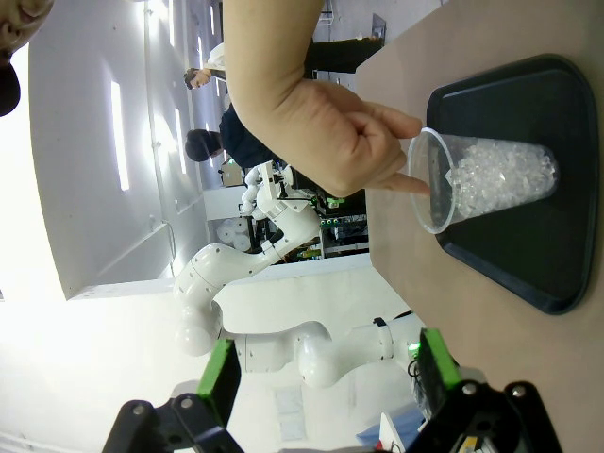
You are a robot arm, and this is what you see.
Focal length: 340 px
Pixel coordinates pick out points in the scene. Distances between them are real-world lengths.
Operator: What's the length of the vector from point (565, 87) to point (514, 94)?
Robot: My estimate is 3.8 inches.
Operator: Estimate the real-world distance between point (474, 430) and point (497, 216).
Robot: Roughly 17.1 inches in a straight line.
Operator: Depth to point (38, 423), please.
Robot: I'd estimate 50.9 inches.
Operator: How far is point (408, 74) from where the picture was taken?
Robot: The depth is 26.5 inches.
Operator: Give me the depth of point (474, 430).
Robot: Its depth is about 3.1 inches.
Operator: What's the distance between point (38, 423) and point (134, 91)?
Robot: Roughly 122.5 inches in a straight line.
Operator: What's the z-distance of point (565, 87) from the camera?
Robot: It's 9.4 inches away.
